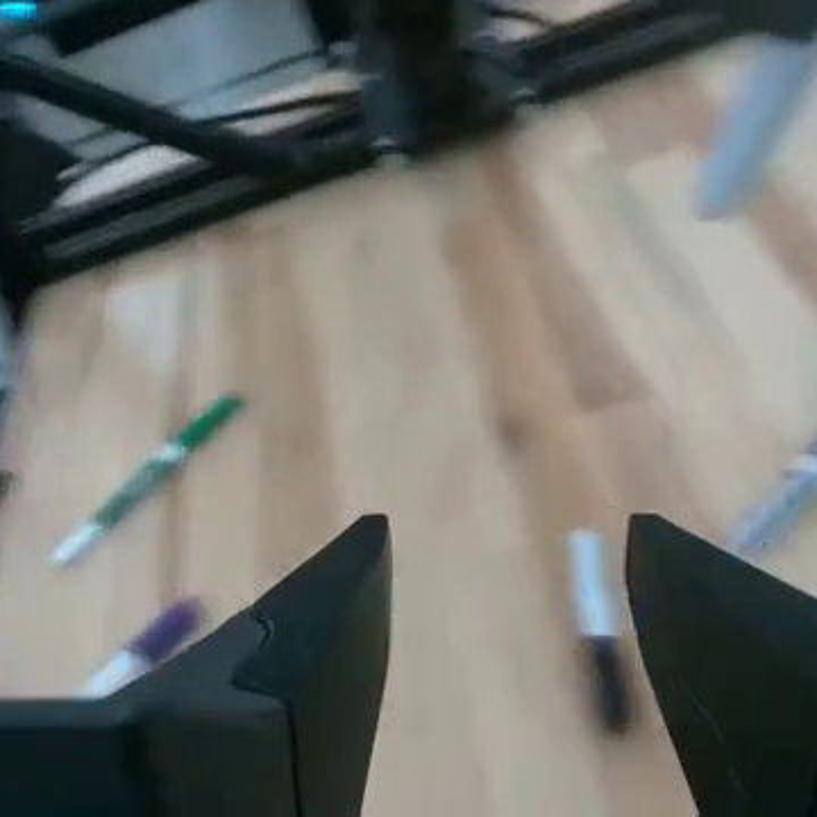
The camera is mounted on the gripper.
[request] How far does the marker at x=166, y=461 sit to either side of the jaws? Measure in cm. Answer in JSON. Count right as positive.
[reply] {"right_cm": -16.8}
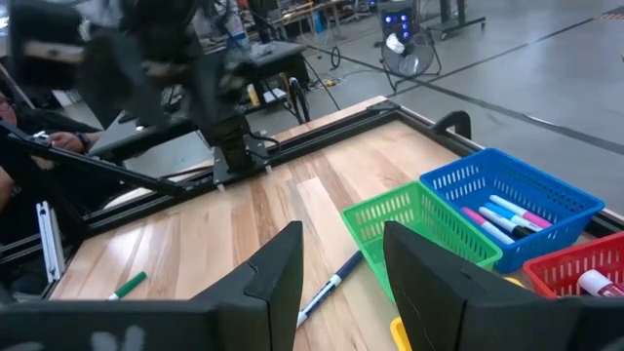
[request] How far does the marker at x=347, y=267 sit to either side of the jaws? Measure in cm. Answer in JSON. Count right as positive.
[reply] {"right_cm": 3.1}
